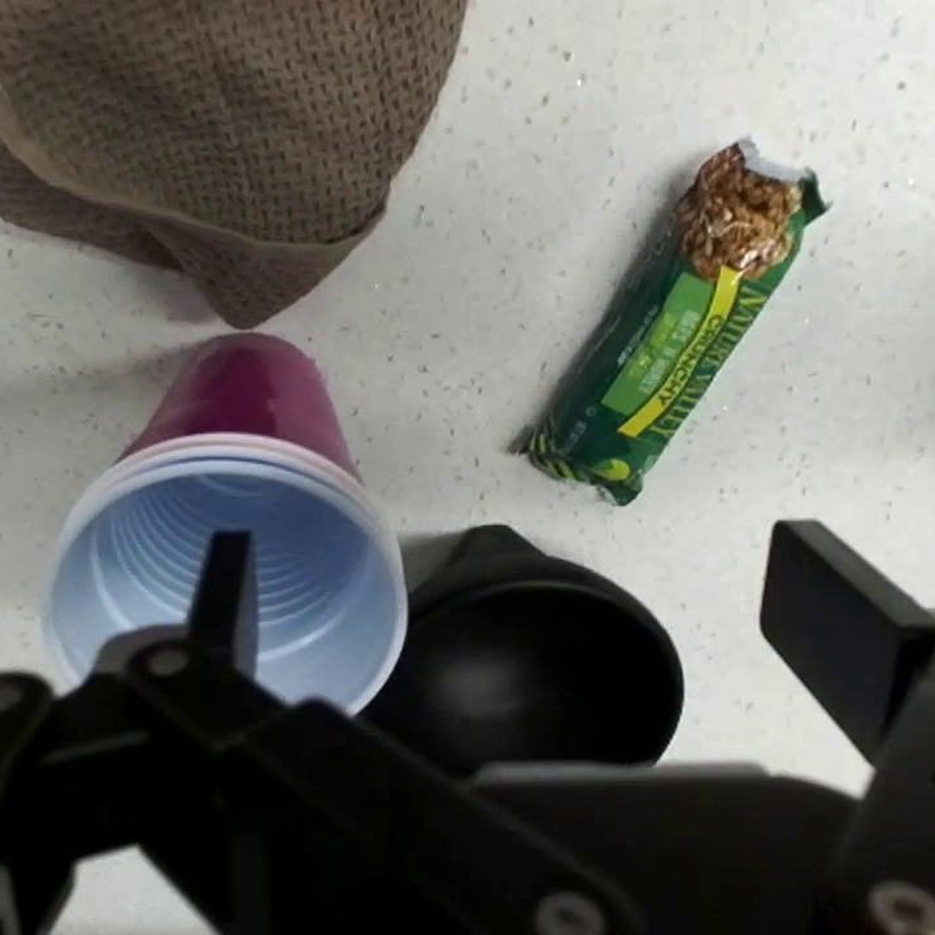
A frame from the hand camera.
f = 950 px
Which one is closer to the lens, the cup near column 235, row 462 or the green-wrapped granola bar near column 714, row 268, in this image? the cup
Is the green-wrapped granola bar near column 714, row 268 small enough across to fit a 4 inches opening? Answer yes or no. yes
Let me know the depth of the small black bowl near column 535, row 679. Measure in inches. 15.2 inches
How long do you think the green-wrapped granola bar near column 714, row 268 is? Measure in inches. 4.9 inches
